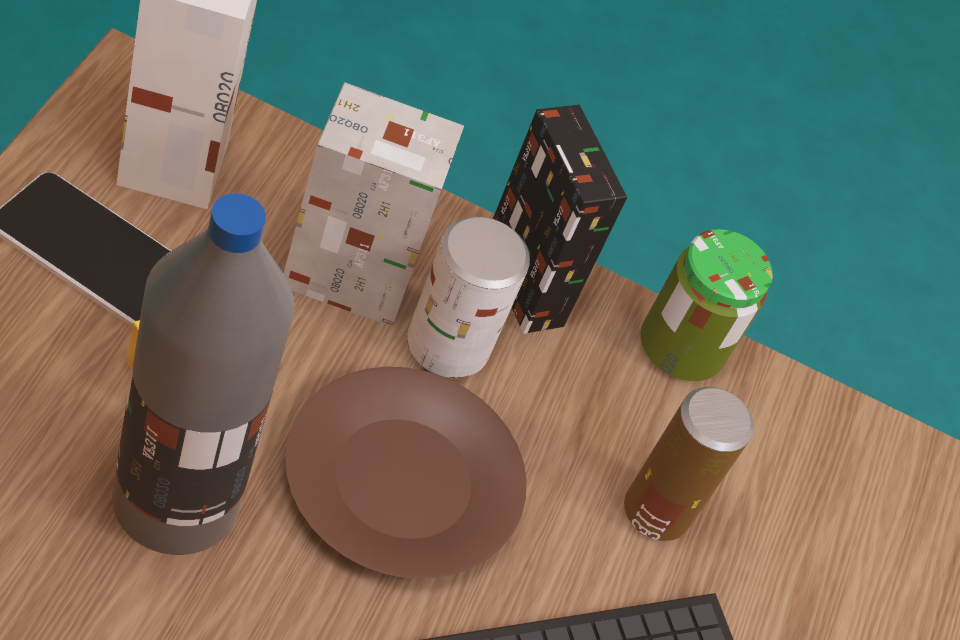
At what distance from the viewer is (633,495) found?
4.109ft

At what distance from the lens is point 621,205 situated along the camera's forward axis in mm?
1245

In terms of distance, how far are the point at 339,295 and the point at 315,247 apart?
52 mm

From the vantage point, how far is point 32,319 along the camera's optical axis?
1.242m

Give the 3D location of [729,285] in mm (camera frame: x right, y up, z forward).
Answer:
(187, 26, 1280)

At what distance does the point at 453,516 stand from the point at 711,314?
25.0 centimetres

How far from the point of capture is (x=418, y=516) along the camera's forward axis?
122.1 centimetres

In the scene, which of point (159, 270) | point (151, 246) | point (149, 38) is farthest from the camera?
point (151, 246)

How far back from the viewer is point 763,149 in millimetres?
2722

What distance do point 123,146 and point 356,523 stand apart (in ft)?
1.132

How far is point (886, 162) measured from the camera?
277.7cm

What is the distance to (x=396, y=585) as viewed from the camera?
1.188 metres

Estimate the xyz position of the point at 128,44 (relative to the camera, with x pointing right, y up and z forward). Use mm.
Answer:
(-293, 230, 1427)

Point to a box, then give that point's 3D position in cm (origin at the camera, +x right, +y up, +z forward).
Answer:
[559, 213], at (5.9, 7.9, 126.0)

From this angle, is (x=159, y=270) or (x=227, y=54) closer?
(x=159, y=270)

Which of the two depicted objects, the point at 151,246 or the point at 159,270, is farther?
the point at 151,246

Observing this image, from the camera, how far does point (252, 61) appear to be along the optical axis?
2554mm

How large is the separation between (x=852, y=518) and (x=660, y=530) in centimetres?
17.3
